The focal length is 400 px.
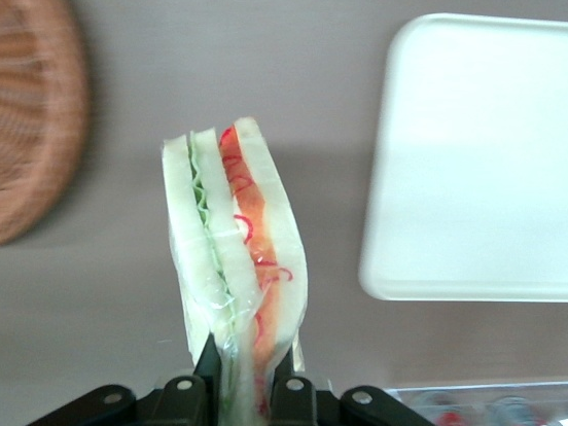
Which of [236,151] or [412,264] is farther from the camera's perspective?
[412,264]

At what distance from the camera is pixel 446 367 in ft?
1.514

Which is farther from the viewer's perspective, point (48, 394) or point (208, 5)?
point (48, 394)

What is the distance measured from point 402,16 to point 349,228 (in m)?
0.191

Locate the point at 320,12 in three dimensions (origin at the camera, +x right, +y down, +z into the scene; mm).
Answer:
(30, -163, 330)

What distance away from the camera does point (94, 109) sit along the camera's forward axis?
1.109 ft

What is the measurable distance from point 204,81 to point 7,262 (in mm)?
259

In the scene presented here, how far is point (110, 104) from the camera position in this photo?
339 mm

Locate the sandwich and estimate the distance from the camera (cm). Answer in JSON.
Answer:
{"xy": [233, 283], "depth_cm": 13.7}

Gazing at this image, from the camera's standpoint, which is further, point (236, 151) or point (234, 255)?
point (236, 151)

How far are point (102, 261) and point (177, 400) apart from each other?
31.7cm

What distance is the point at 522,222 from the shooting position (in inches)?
15.89

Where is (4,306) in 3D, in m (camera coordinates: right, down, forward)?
(-0.283, 0.094, 0.397)

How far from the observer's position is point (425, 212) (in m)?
0.393

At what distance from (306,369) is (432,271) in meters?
0.180

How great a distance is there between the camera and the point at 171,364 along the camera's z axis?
17.14 inches

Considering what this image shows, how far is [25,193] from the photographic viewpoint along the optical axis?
12.62 inches

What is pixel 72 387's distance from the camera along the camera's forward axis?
0.436 m
